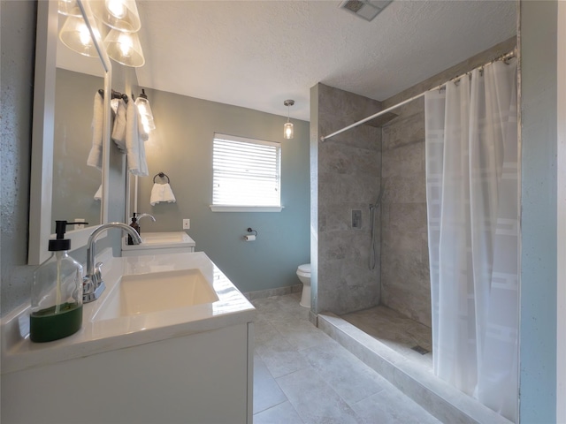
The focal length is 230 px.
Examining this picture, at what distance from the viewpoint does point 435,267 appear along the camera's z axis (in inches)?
55.6

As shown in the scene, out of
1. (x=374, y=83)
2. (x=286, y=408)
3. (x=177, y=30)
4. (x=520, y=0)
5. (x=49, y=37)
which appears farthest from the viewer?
(x=374, y=83)

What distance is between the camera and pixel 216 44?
5.67 feet

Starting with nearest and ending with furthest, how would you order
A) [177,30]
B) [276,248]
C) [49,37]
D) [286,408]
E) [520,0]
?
[49,37]
[520,0]
[286,408]
[177,30]
[276,248]

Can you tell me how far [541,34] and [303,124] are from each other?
2.38 m

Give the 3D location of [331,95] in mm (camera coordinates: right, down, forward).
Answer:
(488, -1177, 2293)

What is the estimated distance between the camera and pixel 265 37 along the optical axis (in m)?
1.66

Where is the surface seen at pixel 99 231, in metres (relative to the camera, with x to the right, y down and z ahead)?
(-0.58, 0.06, 0.72)

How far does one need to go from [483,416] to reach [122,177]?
8.17 ft

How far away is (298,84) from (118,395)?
2.48 m

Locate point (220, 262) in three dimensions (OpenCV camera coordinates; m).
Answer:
(-0.72, 0.59, 2.62)

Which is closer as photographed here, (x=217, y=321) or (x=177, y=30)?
(x=217, y=321)

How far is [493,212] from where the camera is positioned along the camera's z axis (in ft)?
3.89

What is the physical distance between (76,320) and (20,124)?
46 cm

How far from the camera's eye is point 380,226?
2572 mm

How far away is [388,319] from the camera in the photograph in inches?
88.3

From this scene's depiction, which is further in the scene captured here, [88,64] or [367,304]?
[367,304]

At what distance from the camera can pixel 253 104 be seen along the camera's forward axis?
266 centimetres

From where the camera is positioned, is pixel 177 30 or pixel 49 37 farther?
pixel 177 30

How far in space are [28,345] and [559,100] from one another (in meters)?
1.71

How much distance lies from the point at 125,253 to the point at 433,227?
2.14 meters

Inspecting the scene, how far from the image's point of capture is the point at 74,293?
55 cm

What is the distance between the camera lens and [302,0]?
4.51 ft
